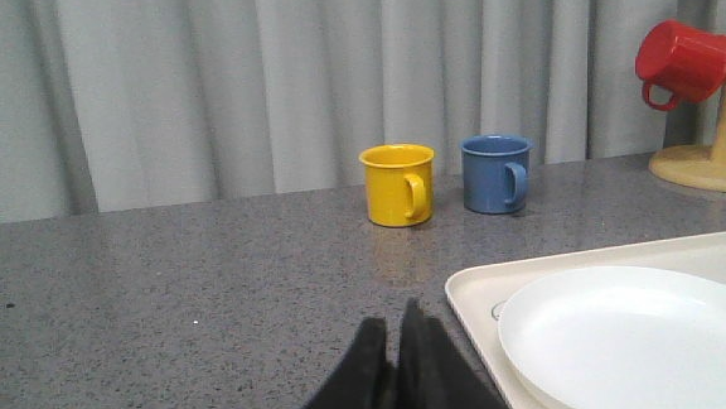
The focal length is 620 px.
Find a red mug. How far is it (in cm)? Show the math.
Location: (682, 58)
Edge pixels: (638, 55), (723, 82)
Size in the image = sqrt((723 - 638)**2 + (82 - 55)**2) = 89 px
True size ~ 9.9 cm
Depth = focal length * true size / size in the image = 620 * 9.9 / 89 = 69.0 cm
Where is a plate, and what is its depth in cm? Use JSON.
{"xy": [664, 361], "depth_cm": 39.7}
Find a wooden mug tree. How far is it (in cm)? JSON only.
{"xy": [724, 167], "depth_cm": 72.7}
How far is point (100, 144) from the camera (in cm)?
68.8
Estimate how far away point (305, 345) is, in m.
0.438
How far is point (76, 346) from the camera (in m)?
0.450
